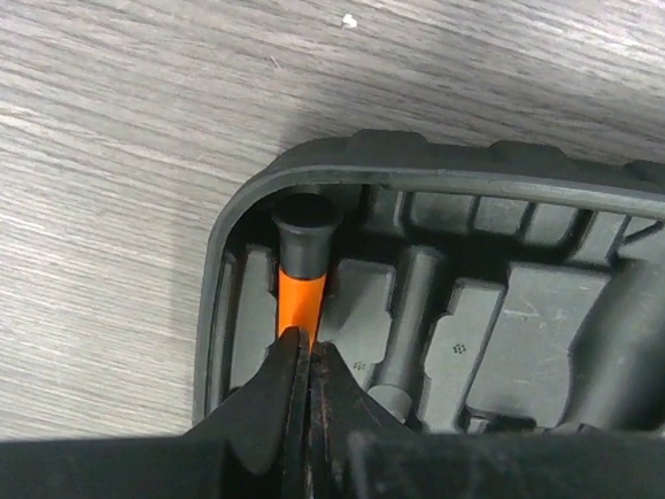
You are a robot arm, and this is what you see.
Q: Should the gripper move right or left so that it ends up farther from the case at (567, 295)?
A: left
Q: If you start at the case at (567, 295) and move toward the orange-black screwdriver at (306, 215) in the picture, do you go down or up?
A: up
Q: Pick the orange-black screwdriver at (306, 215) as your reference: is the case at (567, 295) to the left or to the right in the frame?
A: right
